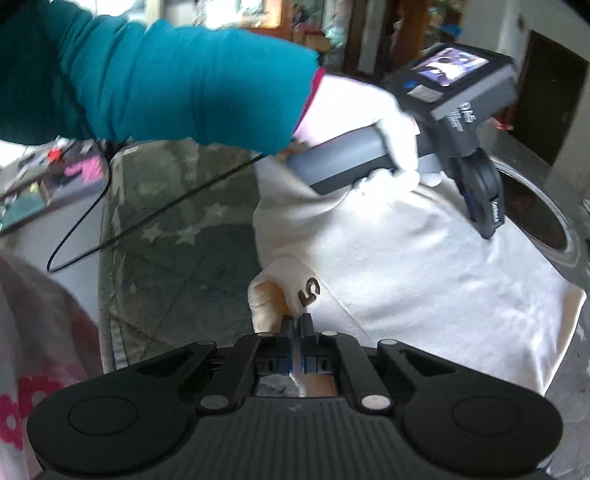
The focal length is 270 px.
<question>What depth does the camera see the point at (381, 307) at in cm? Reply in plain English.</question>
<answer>Somewhere near 18.3 cm.</answer>
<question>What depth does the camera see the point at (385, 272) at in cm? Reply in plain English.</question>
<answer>Somewhere near 20.5 cm.</answer>
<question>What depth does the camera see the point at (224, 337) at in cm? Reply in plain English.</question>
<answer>Somewhere near 16.3 cm.</answer>
